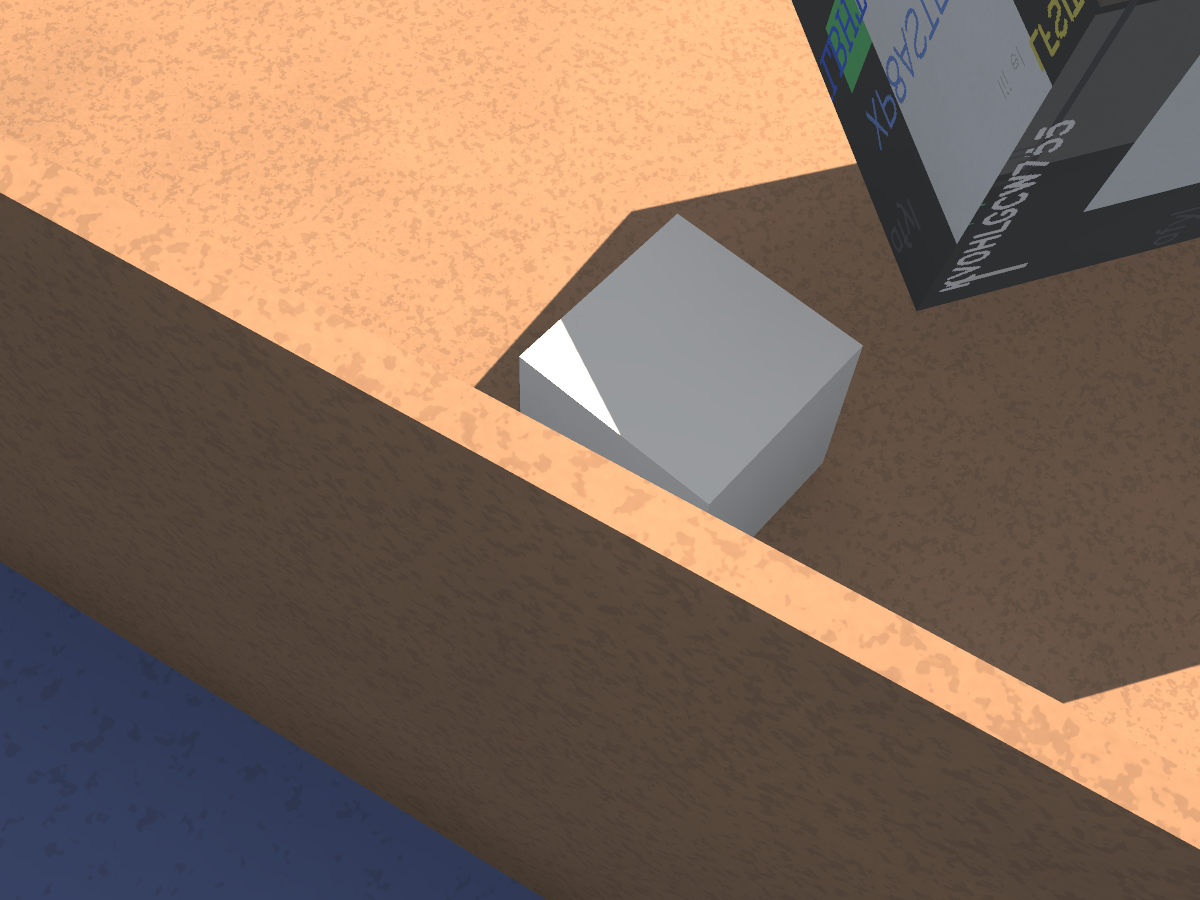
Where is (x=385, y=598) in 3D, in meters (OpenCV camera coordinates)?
(-0.020, 0.014, 0.141)

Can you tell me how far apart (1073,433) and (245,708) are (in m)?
0.137

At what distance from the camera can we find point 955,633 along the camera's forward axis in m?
0.226

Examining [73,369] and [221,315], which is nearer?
[221,315]

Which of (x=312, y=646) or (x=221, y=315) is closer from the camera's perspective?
(x=221, y=315)

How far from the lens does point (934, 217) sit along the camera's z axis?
20.2 cm

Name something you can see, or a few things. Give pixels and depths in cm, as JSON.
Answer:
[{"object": "cube", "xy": [695, 377], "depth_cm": 20.6}]

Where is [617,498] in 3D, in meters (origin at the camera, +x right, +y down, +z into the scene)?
(0.001, 0.003, 0.103)

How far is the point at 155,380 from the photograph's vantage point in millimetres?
128

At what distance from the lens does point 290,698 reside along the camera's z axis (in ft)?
0.640

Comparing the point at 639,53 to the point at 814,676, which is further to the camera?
the point at 639,53

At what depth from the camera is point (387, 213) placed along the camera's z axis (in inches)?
10.25

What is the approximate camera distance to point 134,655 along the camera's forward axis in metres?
0.222

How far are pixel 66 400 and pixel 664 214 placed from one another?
0.138 meters

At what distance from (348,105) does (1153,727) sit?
171 mm

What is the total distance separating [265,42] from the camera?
0.915 ft

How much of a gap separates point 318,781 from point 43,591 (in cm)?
5.3

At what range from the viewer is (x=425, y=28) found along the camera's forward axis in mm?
282
